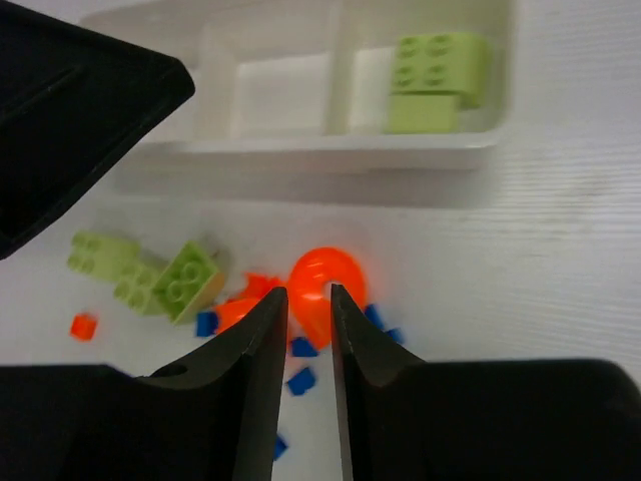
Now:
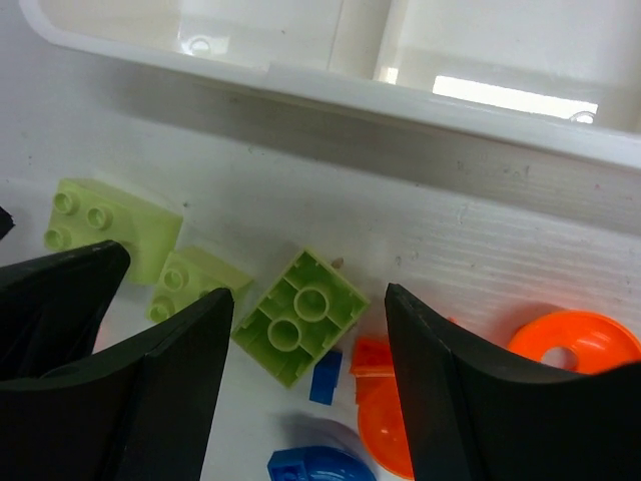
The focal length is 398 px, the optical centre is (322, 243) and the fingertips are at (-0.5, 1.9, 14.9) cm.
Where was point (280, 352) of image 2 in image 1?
[171, 303]
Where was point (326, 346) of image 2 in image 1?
[194, 295]
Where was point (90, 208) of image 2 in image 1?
[88, 242]
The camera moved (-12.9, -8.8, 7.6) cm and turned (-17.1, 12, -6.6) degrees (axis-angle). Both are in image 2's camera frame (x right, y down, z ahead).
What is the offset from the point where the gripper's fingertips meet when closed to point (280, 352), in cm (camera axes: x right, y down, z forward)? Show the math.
Same point in image 1: (171, 303)
Lens distortion: small
Without the rotation = (171, 303) rotated by (17.1, -12, 6.6) degrees = (64, 158)
Disparity in x = 64 − 280 = -216 px
Pixels from centre = 64 − 322 = -258 px
Depth = (focal length × move right − pixels from centre × move ahead) ÷ disparity = (398 × (-12.9) − (-258) × 7.6) ÷ (-216) = (-5134.2 − (-1960.8)) ÷ (-216) = -3173.4 ÷ (-216) = 14.7 cm
Right of the camera = (x − centre x) × depth ÷ focal length = (280 − 322) × 14.7 ÷ 398 = -1.6 cm
Down from the camera = (y − centre y) × depth ÷ focal length = (352 − 243) × 14.7 ÷ 398 = 4.0 cm
From the fingertips = (right, down, depth) − fingertips = (-1.6, 4.0, 14.7) − (-0.5, 1.9, 14.9) = (-1.1, 2.1, -0.2) cm
If I closed now, would that point be between the fingertips? maybe
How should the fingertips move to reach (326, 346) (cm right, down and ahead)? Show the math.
Same point in image 1: (194, 295)
Lens distortion: small
Without the rotation = (194, 295) rotated by (17.1, -12, 6.6) degrees = (93, 152)
Disparity in x = 93 − 326 = -233 px
Pixels from centre = 93 − 322 = -229 px
Depth = (focal length × move right − pixels from centre × move ahead) ÷ disparity = (398 × (-12.9) − (-229) × 7.6) ÷ (-233) = (-5134.2 − (-1740.4)) ÷ (-233) = -3393.8 ÷ (-233) = 14.6 cm
Right of the camera = (x − centre x) × depth ÷ focal length = (326 − 322) × 14.6 ÷ 398 = 0.1 cm
Down from the camera = (y − centre y) × depth ÷ focal length = (346 − 243) × 14.6 ÷ 398 = 3.8 cm
From the fingertips = (right, down, depth) − fingertips = (0.1, 3.8, 14.6) − (-0.5, 1.9, 14.9) = (0.6, 1.9, -0.3) cm
If I closed now, would that point be between the fingertips? yes
